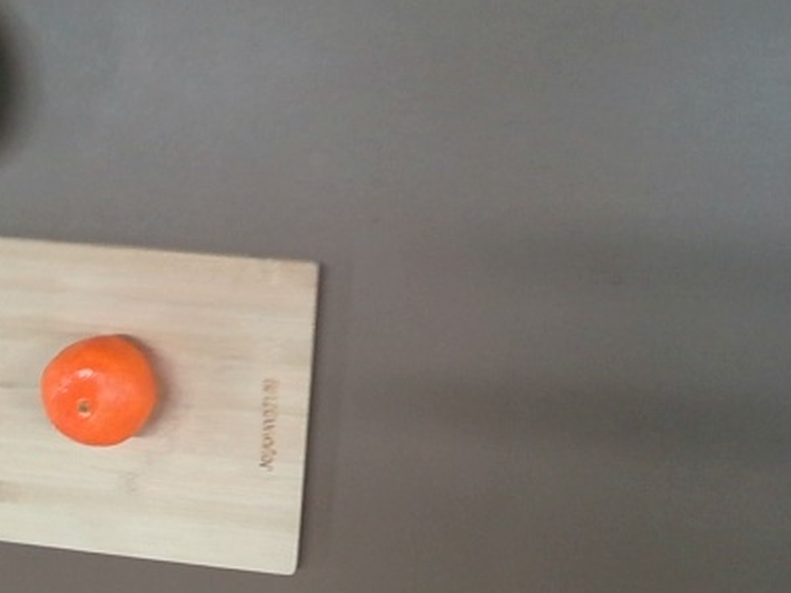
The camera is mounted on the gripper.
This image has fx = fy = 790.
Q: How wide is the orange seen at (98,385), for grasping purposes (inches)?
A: 3 inches
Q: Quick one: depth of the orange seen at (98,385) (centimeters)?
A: 51 centimeters
